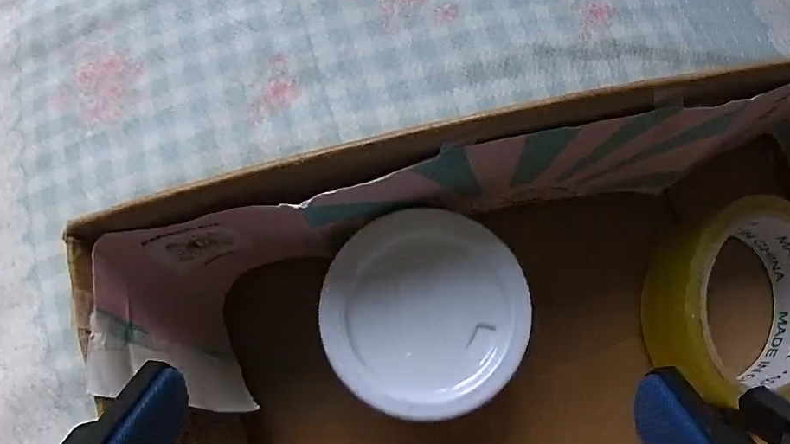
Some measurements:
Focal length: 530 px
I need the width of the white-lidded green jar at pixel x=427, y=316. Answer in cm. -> Best guess: 6.7 cm.
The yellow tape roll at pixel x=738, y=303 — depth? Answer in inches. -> About 8.7 in.
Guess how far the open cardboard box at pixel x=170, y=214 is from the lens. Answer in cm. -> Roughly 12.5 cm.
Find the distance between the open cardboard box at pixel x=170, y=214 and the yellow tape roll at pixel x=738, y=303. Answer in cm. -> Around 24.2 cm.
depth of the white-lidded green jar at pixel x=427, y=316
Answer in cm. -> That's 16.3 cm.
